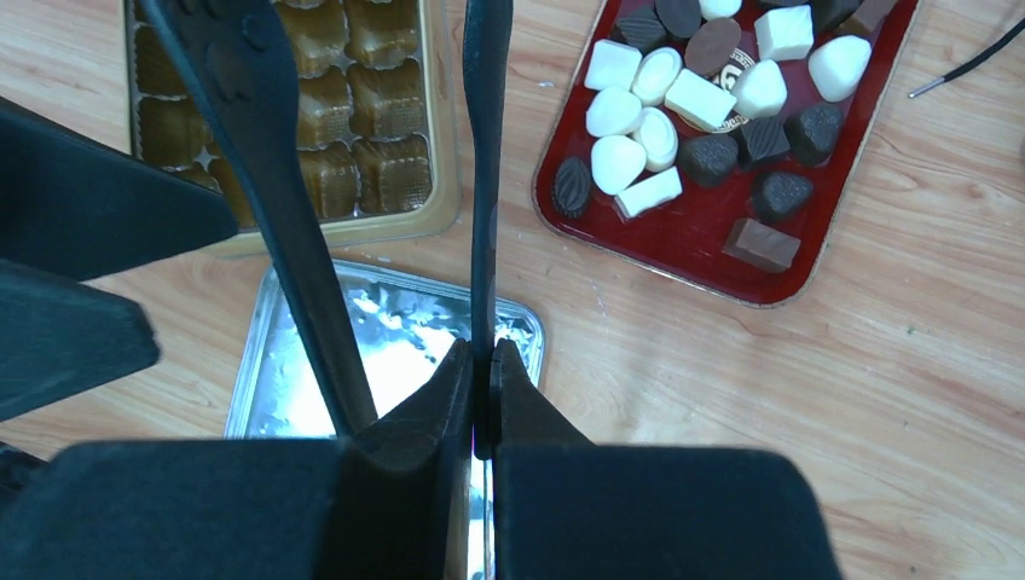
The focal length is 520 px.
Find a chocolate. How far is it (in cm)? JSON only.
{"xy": [713, 42], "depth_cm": 30.0}
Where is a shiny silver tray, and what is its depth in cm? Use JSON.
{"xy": [407, 308], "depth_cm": 33.0}
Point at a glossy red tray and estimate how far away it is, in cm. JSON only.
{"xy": [671, 238], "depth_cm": 31.5}
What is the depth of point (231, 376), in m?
0.34
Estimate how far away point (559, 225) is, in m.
0.32
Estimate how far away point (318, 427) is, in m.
0.33
